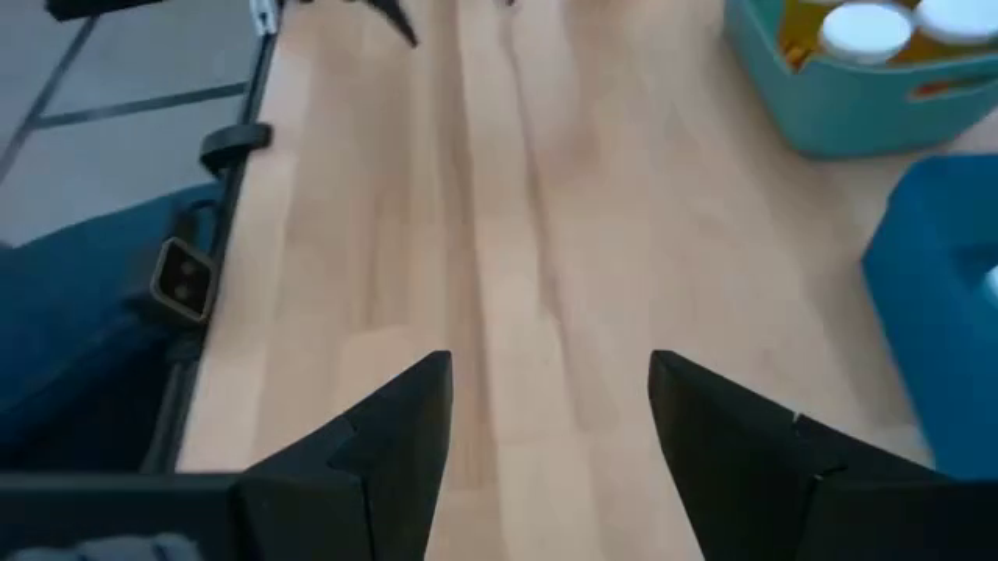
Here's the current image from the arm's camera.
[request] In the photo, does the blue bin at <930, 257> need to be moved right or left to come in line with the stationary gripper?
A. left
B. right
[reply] A
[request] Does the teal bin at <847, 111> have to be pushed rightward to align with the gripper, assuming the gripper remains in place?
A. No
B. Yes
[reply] A
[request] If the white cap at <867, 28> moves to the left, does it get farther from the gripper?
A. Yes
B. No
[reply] B
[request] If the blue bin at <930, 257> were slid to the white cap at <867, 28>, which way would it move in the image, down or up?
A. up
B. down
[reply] A
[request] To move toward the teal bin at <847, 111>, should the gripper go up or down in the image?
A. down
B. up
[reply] B
